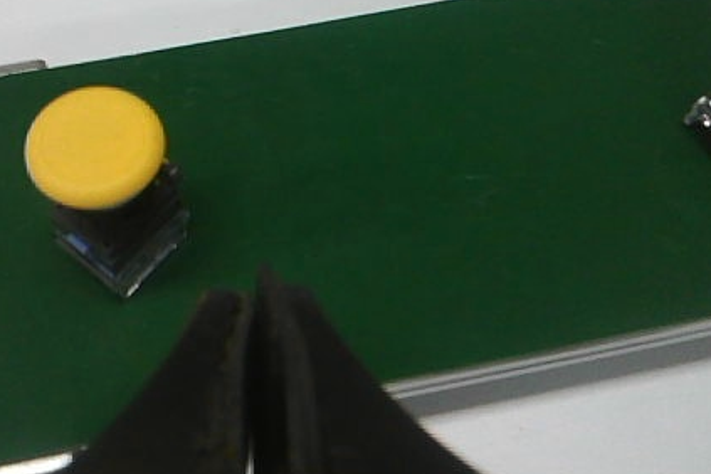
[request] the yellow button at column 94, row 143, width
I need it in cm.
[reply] Roughly 3.6 cm
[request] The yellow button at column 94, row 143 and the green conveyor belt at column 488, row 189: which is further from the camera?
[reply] The green conveyor belt
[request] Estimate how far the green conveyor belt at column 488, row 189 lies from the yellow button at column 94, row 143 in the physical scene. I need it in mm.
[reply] Roughly 151 mm
